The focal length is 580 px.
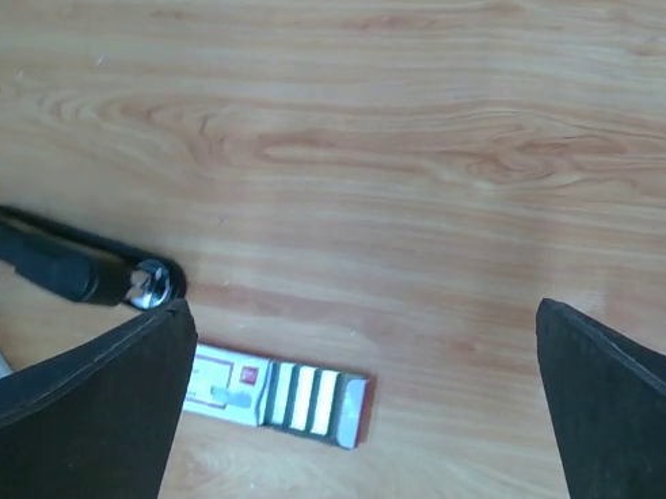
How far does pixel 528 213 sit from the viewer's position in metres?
0.309

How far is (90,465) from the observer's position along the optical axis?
9.7 centimetres

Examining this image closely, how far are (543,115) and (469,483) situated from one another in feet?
0.661

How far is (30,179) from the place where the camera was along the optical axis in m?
0.406

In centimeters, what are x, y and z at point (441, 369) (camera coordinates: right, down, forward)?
(6.0, 6.5, 31.5)

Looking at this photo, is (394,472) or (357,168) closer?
(394,472)

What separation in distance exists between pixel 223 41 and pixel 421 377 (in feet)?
0.793

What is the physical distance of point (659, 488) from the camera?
83mm

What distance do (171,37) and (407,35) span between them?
0.157m

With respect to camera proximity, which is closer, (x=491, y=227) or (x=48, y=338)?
(x=491, y=227)

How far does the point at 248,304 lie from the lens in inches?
13.80

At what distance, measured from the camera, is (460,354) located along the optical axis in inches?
12.30

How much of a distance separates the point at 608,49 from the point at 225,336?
0.887 feet

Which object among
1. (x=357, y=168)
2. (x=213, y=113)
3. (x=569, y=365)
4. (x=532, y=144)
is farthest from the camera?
(x=213, y=113)

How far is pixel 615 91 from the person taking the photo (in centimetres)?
30.1

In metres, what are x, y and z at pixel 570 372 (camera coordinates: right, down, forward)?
(0.050, 0.026, 0.120)

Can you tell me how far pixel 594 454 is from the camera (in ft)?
0.353

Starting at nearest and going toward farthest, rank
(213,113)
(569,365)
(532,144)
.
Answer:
(569,365), (532,144), (213,113)

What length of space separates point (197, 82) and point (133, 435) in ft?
0.992

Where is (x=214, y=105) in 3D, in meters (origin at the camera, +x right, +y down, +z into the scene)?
(-0.074, -0.091, 0.371)

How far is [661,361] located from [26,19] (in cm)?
46.2

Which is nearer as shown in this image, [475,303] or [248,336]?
[475,303]

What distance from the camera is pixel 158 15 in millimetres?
390
